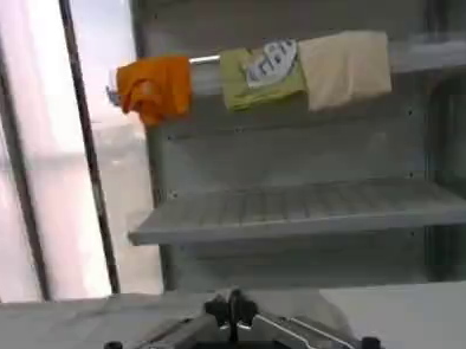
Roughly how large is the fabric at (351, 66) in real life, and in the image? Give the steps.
True size ≈ 18.7 cm
Opposite edges: (304, 76), (388, 60)
Size in pixels = √((388 − 304)² + (76 − 60)²) = 86 px
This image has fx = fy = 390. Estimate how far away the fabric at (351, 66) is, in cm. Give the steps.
Depth = focal length × true size ÷ size in pixels = 390 × 18.7 ÷ 86 = 84.8 cm
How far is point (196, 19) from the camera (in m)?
1.27
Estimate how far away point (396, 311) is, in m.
0.40
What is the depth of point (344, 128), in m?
1.26
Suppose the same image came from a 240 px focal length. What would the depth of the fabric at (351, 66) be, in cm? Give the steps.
Depth = focal length × true size ÷ size in pixels = 240 × 18.7 ÷ 86 = 52.2 cm
